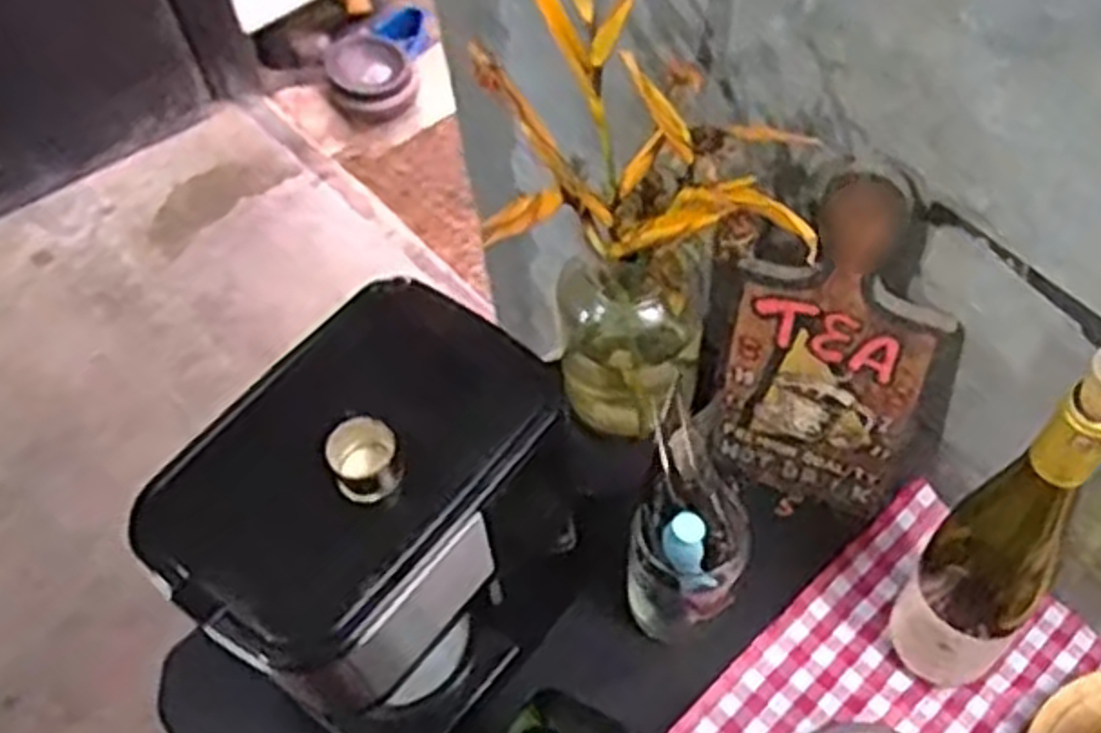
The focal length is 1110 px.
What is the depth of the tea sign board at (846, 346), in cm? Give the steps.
Edge pixels: (853, 168), (853, 515)
True span ≈ 23.0 cm
Span in the image = 515 - 168 = 347 px
Depth = focal length * true span / span in the image = 1110 * 23.0 / 347 = 73.6 cm
